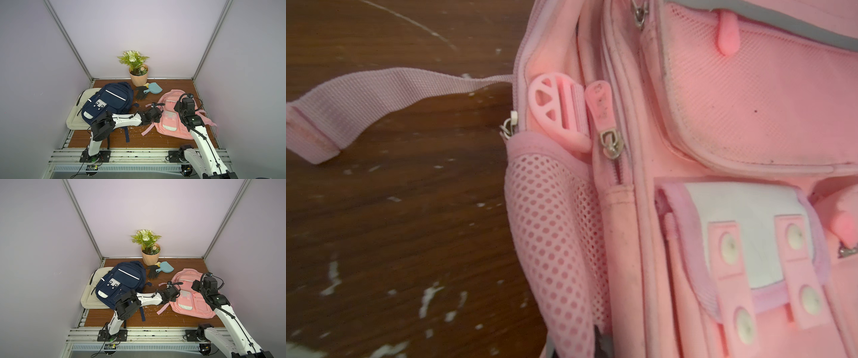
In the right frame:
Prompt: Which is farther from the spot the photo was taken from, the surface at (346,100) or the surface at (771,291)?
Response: It would be the surface at (346,100).

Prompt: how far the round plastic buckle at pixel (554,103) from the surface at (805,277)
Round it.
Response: Looks like 5 inches.

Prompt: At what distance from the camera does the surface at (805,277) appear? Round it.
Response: That's 4 inches.

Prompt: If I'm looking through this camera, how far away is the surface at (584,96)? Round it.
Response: 4 inches or so.

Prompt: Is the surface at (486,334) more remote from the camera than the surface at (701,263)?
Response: Yes

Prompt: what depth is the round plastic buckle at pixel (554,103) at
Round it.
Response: Around 4 inches.

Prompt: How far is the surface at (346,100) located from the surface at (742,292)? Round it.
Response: About 8 inches, straight-line.

